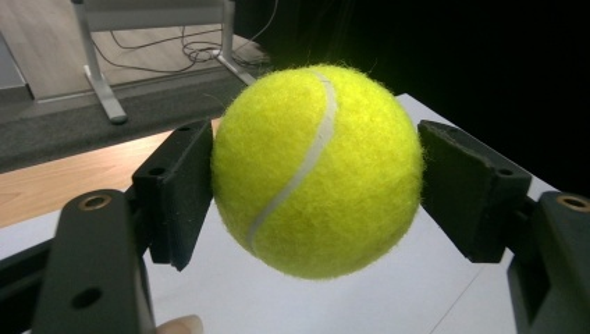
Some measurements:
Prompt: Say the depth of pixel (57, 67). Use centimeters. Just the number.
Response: 161.8

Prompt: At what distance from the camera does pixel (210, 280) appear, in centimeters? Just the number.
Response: 27.5

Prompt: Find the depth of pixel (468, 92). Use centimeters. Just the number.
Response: 105.7

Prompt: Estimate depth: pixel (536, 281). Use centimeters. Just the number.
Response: 6.9

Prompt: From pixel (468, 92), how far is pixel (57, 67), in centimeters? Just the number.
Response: 199.2

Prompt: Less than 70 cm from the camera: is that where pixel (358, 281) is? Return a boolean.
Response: true

